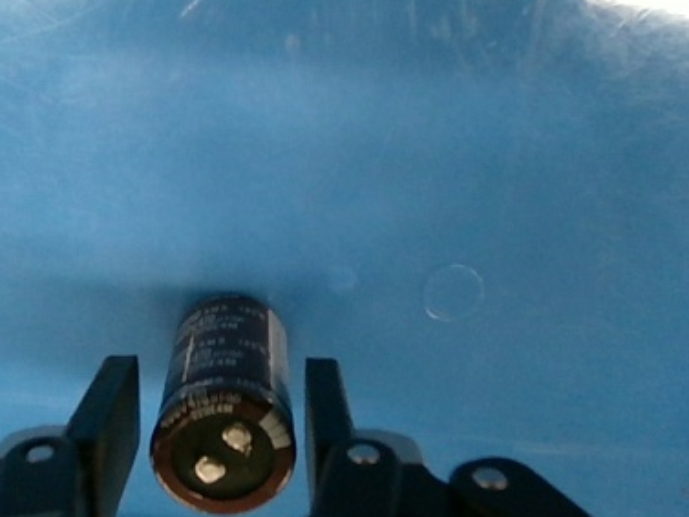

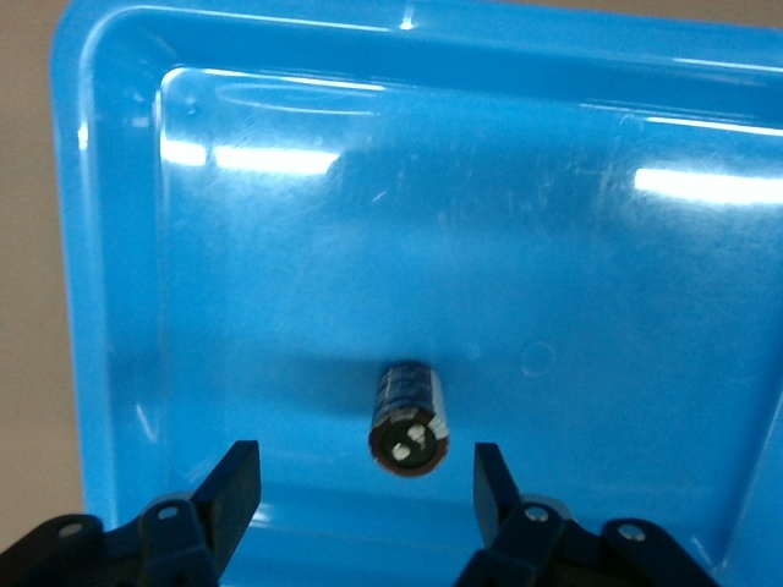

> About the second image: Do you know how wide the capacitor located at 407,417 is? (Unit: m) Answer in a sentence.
I'd estimate 0.03 m.
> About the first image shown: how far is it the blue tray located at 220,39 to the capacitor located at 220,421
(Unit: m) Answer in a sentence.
The distance is about 0.09 m.
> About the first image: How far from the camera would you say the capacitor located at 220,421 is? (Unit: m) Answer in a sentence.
The capacitor located at 220,421 sits about 0.14 m away.
